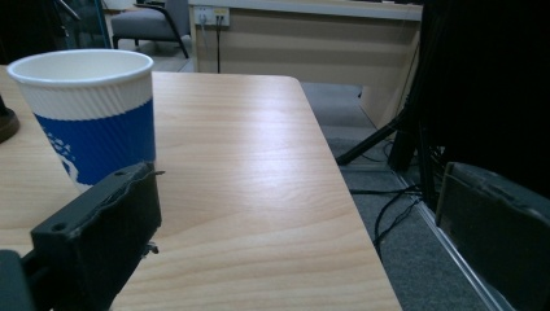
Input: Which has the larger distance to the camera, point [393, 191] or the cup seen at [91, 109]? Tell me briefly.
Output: Farther: point [393, 191]
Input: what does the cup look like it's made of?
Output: It looks like paper, with a ridged outer wall.
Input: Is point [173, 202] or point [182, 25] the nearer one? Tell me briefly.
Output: It's point [173, 202].
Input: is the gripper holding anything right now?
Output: No, the jaws are open with nothing gripped between them.
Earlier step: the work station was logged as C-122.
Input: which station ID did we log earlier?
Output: The station was logged as C-122.
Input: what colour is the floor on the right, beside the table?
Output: The floor there is grey.
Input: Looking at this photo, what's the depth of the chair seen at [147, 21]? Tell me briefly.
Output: The chair seen at [147, 21] sits about 288 cm away.
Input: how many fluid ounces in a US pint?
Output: There are 16 US fluid ounces in a US pint.
